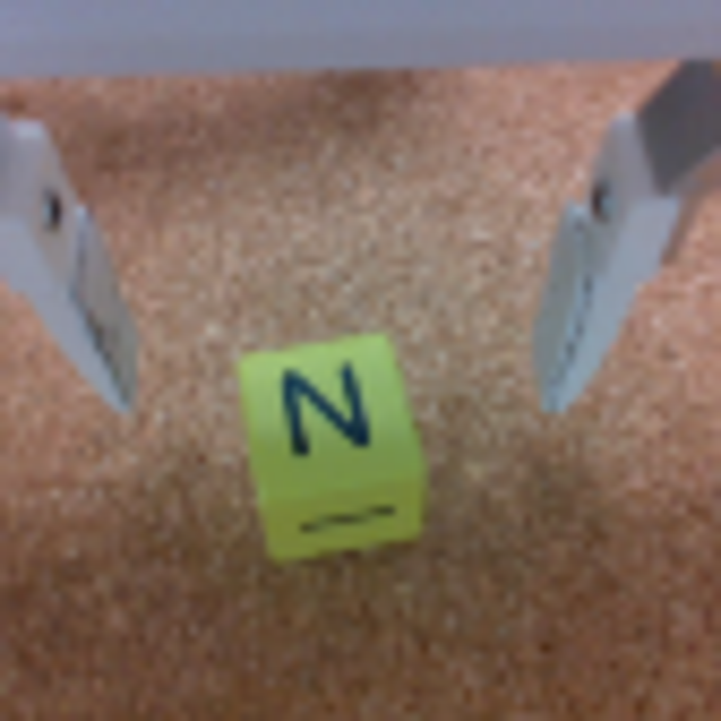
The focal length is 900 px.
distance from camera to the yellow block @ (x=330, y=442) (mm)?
184
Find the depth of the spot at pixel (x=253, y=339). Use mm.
239
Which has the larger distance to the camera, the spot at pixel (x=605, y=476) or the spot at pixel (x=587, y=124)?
spot at pixel (x=587, y=124)
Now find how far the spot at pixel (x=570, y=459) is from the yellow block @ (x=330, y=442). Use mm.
68
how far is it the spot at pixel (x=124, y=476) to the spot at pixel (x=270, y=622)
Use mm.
51
